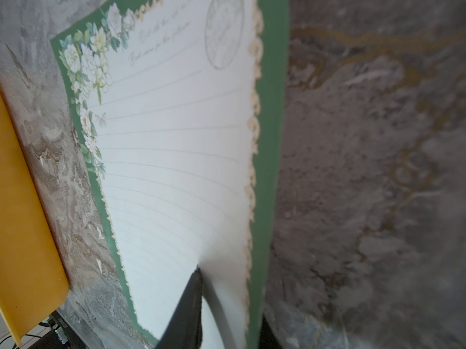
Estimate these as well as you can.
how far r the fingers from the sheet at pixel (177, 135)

About 0.070 meters.

